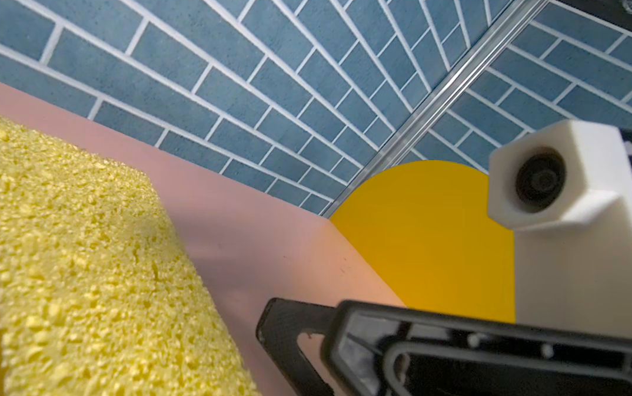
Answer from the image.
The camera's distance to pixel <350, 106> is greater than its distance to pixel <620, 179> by 20.9 inches.
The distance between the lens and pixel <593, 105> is 29.4 inches.
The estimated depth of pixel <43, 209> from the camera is 4.0 inches.
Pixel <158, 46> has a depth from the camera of 14.4 inches.
